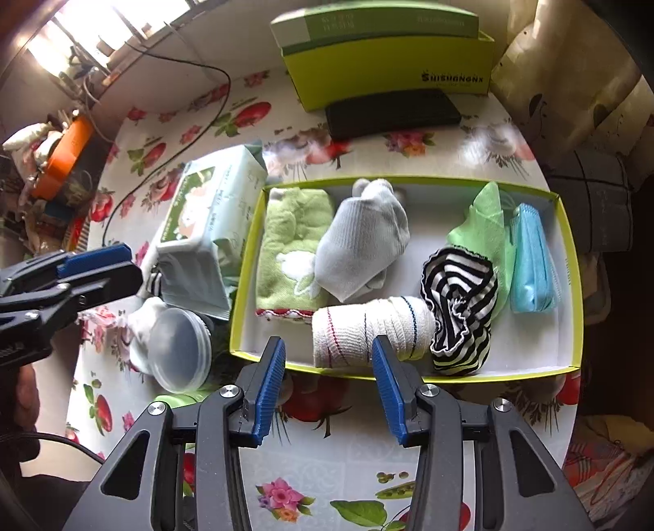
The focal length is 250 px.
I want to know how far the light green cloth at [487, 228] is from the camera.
Its depth is about 15.5cm.
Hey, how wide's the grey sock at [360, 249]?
Somewhere near 5.2cm.
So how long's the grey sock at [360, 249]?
About 8.4cm, I think.
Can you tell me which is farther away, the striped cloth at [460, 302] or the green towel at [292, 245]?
The green towel is the more distant one.
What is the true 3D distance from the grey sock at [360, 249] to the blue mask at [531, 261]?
Best guess: 13.3cm.
